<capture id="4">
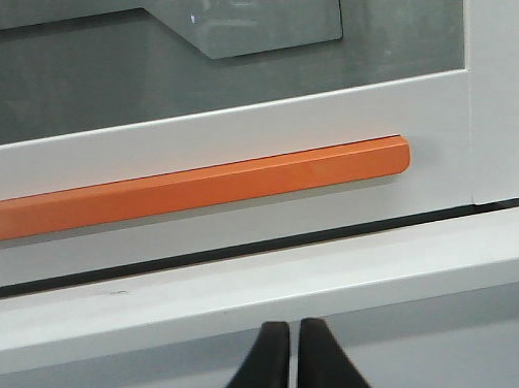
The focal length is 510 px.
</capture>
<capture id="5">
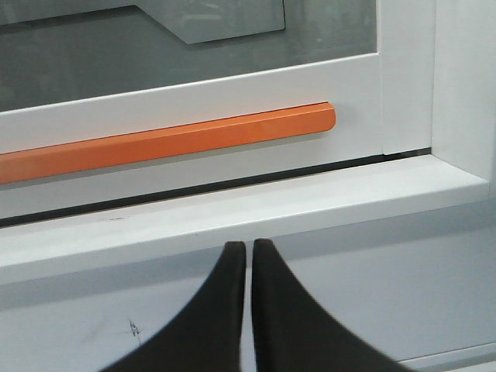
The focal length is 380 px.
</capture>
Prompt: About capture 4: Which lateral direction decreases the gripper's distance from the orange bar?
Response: Left.

